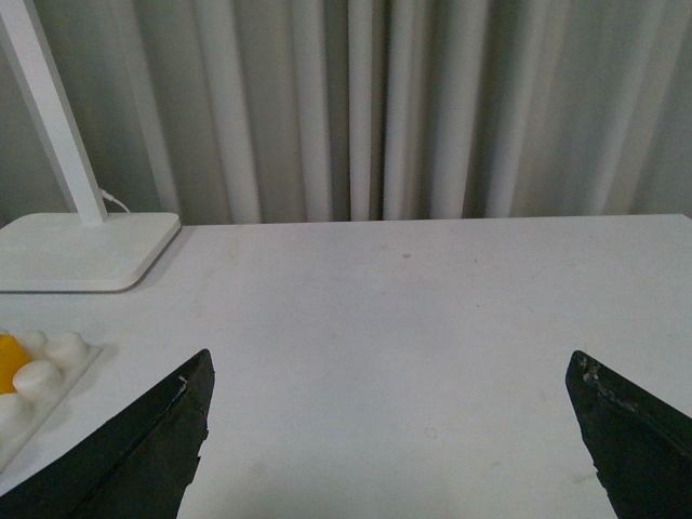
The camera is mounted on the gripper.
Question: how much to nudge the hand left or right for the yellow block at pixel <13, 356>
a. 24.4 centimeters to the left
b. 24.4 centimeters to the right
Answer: a

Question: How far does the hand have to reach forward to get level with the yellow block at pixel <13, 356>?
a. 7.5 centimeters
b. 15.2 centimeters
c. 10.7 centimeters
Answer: b

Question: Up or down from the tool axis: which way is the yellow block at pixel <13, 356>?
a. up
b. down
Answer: b

